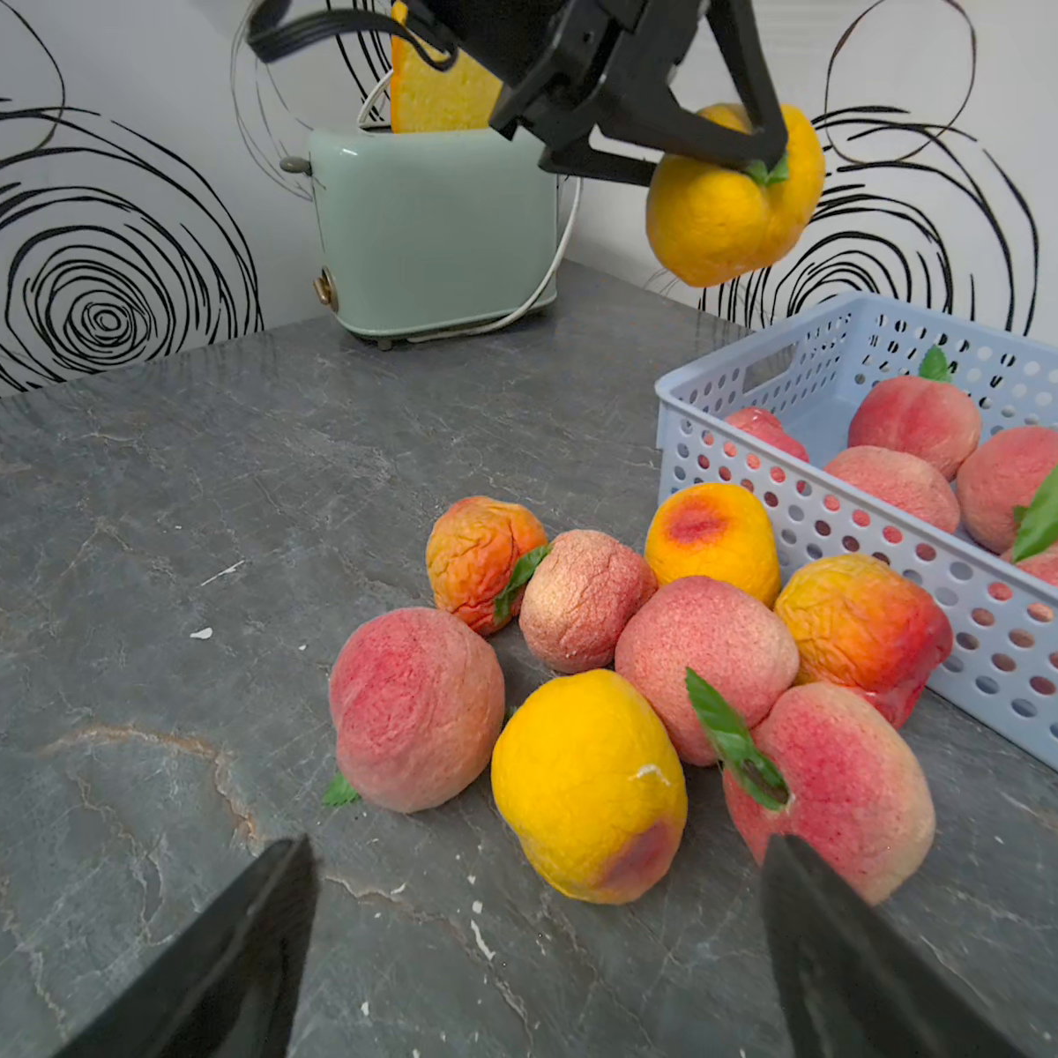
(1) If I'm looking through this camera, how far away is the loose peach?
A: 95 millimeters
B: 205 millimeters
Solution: B
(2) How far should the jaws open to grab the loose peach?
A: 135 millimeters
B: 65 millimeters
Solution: B
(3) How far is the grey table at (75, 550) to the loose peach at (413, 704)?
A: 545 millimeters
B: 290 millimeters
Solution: B
